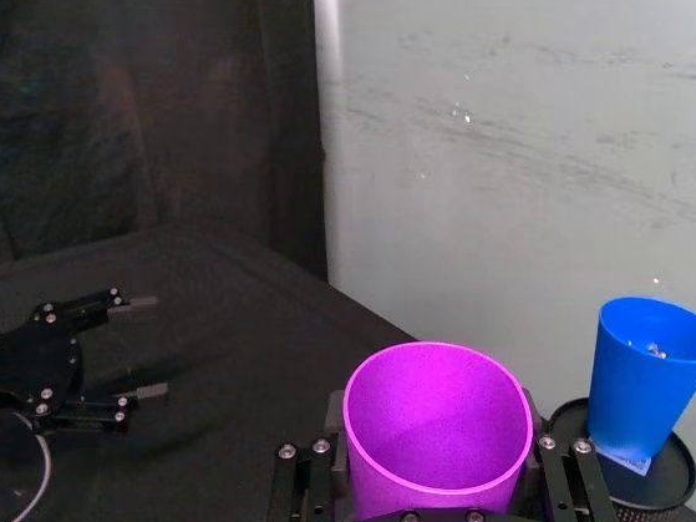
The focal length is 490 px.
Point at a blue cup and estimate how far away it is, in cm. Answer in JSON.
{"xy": [664, 359], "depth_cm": 24.3}
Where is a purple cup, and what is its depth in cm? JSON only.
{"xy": [437, 415], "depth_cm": 16.9}
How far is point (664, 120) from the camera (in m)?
0.54
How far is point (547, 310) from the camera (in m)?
0.73
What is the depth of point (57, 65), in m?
0.62
